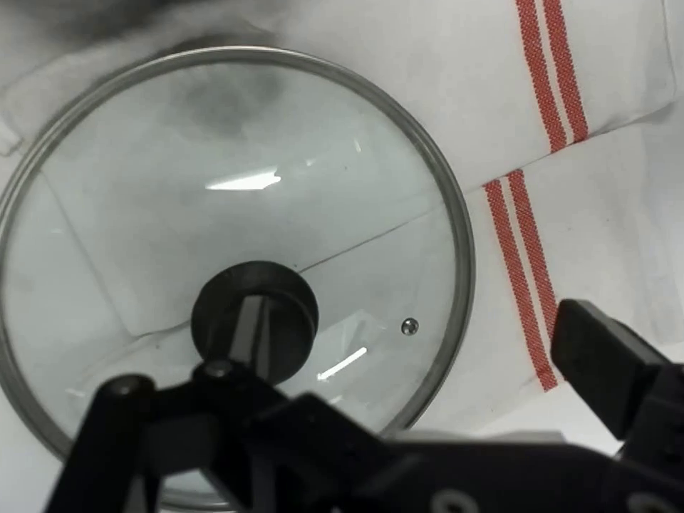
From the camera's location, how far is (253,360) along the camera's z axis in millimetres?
122

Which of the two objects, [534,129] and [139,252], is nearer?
[139,252]

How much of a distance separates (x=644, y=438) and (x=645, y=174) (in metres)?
0.278

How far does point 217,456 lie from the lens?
0.115 meters

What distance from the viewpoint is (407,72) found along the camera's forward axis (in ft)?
0.905

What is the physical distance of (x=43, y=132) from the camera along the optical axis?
24.0cm

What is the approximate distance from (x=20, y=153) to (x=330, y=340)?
18.4 cm

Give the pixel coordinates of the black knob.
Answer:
(253, 281)

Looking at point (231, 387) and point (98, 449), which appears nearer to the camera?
point (98, 449)

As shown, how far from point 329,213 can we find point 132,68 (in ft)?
0.394

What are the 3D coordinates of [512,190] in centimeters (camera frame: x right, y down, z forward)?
(9.7, -3.7, 30.4)

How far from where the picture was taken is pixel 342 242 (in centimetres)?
28.7

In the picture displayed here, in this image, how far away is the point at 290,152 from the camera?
27.0 centimetres

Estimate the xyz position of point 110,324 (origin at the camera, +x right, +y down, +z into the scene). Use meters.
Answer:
(-0.122, 0.036, 0.267)

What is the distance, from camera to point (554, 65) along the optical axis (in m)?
0.294

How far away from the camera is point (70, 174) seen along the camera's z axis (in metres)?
0.247

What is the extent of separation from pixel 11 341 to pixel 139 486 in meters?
0.222

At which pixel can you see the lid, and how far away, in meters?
(138, 185), 0.256 meters

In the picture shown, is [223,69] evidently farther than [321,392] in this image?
No
